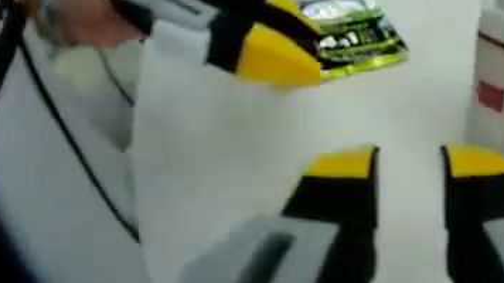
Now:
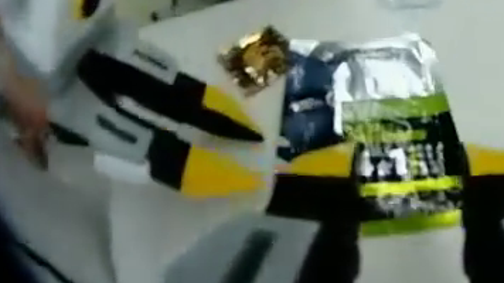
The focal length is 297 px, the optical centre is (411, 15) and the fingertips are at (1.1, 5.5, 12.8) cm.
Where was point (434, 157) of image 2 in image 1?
[375, 34]
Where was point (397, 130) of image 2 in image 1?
[351, 26]
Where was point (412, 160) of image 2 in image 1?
[361, 36]
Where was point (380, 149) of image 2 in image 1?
[340, 34]
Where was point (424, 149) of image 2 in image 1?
[368, 32]
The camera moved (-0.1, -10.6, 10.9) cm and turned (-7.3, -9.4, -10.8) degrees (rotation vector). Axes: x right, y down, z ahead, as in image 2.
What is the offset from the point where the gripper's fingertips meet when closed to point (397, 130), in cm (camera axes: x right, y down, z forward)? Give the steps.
Same point in image 1: (351, 26)
Lens distortion: small
With the camera's turn undone = (351, 26) rotated by (7.3, 9.4, 10.8) degrees = (403, -18)
Shift in y = -18 − 130 = -148 px
Pixels from centre = -18 − 15 = -33 px
Depth = (focal length × move down − pixels from centre × move ahead) / shift = (297 × (-10.6) − (-33) × 10.9) / (-148) = (-3148.2 − (-359.7)) / (-148) = -2788.5 / (-148) = 18.8 cm
Right of the camera ≈ -1.0 cm
Down from the camera ≈ 7.8 cm
Offset = (right, down, depth) − fingertips = (-1.0, 7.8, 18.8) − (1.1, 5.5, 12.8) = (-2.1, 2.3, 6.0) cm
Is that point where the fingertips would close? no
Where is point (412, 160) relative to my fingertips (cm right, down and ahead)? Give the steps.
Same point in image 1: (361, 36)
Lens distortion: too large to triangulate
Estimated depth ≈ 16.3 cm
Right of the camera ≈ 0.1 cm
Down from the camera ≈ 8.7 cm
Offset = (right, down, depth) − fingertips = (0.1, 8.7, 16.3) − (1.1, 5.5, 12.8) = (-1.0, 3.2, 3.5) cm
Is that point where the fingertips would close? no
